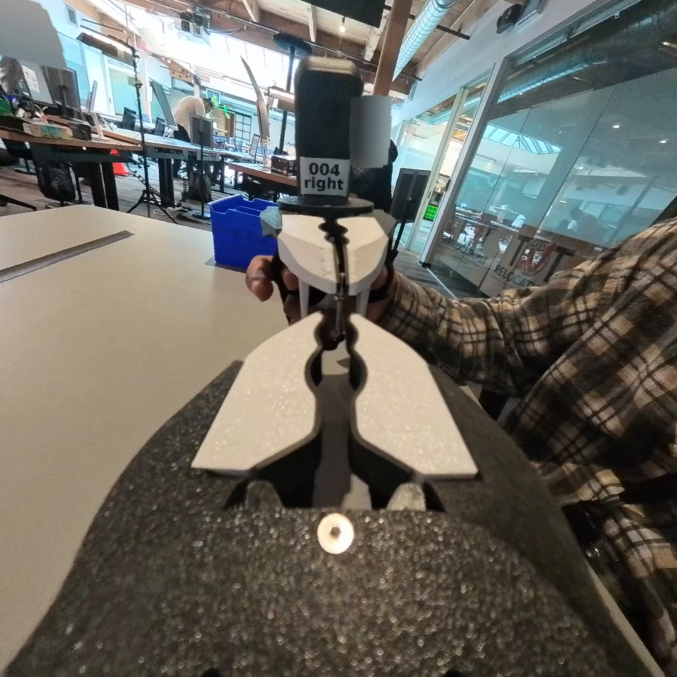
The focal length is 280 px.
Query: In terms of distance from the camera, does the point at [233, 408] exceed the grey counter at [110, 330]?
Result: Nope
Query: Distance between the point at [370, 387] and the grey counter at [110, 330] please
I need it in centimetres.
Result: 33.7 cm
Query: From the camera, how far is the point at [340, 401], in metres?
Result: 0.294 m
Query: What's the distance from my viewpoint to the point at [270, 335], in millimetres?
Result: 372 mm
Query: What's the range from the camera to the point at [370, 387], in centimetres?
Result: 8.6 cm
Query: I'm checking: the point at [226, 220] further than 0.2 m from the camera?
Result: Yep
